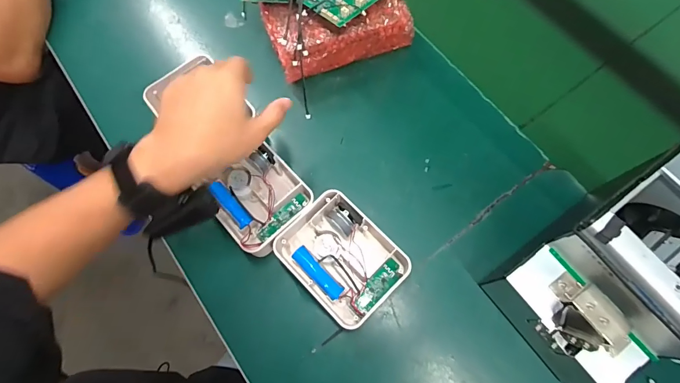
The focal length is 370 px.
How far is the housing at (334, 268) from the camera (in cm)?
42.3
